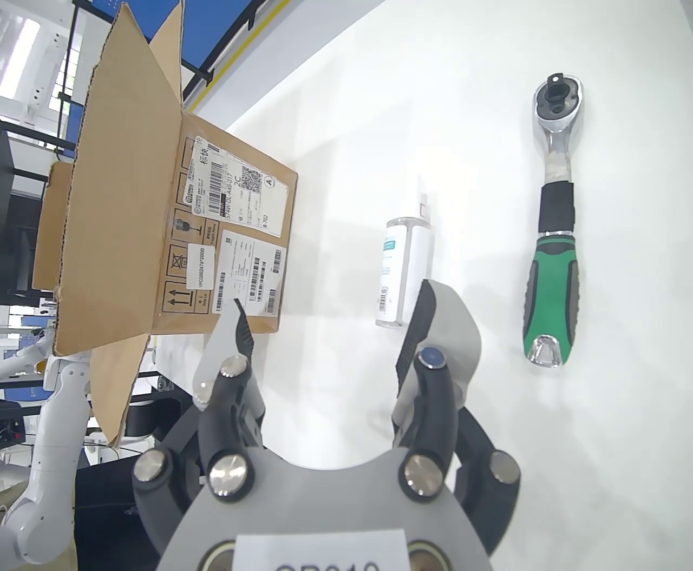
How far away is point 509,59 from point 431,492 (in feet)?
1.038

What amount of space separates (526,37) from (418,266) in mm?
222

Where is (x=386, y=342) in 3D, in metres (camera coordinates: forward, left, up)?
(0.267, -0.048, -0.057)

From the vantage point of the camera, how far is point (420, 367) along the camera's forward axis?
8.1cm

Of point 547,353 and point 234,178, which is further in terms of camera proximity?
point 234,178

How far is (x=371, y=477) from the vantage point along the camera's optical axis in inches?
2.23

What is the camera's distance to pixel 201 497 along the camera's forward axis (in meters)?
0.054

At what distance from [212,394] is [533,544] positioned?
9.84 inches

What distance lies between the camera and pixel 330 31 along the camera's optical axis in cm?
136.5

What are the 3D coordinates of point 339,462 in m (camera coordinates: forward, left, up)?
(0.288, -0.001, -0.193)

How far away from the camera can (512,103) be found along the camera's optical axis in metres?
0.205

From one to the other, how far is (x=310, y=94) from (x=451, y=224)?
0.314 meters

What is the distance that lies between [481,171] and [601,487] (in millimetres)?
243

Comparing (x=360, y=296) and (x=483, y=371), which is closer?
(x=483, y=371)

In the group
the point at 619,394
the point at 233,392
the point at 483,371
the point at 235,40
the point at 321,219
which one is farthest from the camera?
the point at 235,40

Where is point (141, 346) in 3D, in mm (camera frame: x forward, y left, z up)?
(252, 193, -58)

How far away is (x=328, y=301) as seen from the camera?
0.325 metres

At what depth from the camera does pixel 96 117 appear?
15.3 centimetres

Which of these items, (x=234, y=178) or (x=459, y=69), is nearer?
(x=459, y=69)

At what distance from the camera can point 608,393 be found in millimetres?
155

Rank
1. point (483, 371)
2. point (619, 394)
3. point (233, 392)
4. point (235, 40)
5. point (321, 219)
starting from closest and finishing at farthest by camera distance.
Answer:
point (233, 392) < point (619, 394) < point (483, 371) < point (321, 219) < point (235, 40)

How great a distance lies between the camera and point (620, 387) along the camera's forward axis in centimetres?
15.1

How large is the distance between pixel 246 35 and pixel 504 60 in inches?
113.64
